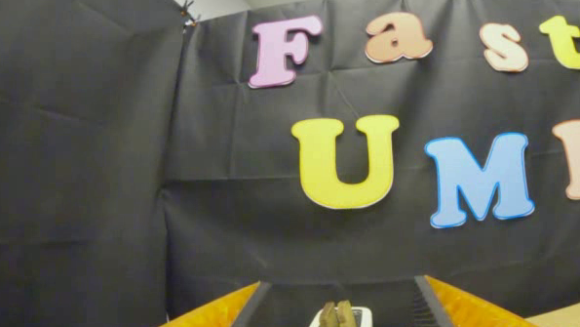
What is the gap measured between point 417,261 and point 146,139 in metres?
1.090

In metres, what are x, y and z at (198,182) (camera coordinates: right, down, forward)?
(-0.353, 0.082, 1.157)

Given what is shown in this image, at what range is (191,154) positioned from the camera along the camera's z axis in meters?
1.201

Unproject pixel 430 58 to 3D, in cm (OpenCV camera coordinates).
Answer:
(50.6, -44.0, 99.5)

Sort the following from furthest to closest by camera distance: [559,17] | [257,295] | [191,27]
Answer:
[191,27] > [559,17] > [257,295]

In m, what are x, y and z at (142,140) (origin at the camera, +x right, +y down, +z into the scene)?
(-0.583, -0.095, 1.127)

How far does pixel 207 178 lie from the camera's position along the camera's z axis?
1149 millimetres

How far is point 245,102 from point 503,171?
3.212 feet

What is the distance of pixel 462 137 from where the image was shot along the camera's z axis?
2.907 feet

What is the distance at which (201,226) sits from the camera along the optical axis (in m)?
1.103

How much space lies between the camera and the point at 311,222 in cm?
98.3

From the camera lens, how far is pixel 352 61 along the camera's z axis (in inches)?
43.15

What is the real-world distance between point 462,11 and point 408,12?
0.773 ft

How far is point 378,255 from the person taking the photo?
890mm

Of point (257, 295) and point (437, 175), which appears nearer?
point (257, 295)

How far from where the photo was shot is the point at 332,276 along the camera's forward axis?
917 millimetres

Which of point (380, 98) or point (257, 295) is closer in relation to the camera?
point (257, 295)

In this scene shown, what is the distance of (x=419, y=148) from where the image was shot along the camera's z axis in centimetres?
92.9

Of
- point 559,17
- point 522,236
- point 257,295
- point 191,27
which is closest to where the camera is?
point 257,295

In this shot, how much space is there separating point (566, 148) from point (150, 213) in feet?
4.977

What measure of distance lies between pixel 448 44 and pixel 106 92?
1.285 m

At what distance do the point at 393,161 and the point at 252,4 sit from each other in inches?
115.23
